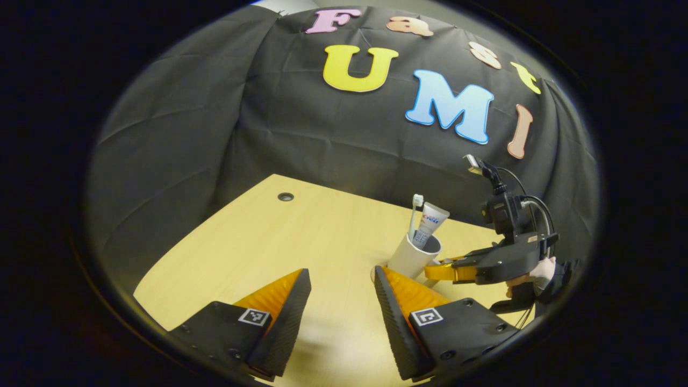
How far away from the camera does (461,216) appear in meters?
0.871

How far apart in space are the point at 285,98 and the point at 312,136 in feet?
1.162

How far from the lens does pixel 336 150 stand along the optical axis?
90.7 centimetres

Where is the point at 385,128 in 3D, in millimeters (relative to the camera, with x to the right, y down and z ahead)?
(217, -393, 809)

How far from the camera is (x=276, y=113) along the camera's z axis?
2.931 feet

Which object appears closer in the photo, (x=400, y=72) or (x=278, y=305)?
(x=278, y=305)

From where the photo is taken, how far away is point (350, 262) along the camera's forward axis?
0.428 meters

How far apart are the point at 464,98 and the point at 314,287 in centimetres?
115.2

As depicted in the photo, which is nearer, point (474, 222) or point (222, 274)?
point (222, 274)

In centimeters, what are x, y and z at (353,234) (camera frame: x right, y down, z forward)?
(3.1, 14.5, 54.5)

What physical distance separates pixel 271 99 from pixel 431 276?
1251 millimetres

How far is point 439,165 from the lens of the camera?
809mm

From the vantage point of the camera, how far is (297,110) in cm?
86.4

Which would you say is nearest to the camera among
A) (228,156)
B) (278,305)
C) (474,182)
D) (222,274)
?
(278,305)

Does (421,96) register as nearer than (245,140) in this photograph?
Yes

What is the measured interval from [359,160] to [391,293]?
33.69 inches

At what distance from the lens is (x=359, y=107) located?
0.795 m

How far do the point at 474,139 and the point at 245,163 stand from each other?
58.52 inches

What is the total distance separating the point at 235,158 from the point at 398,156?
3.732 feet

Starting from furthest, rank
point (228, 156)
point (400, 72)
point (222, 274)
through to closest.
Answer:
point (228, 156) → point (400, 72) → point (222, 274)

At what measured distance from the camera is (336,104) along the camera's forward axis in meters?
0.812

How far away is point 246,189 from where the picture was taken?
115.0 cm

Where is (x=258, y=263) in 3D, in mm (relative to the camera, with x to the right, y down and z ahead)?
(-214, 193, 356)
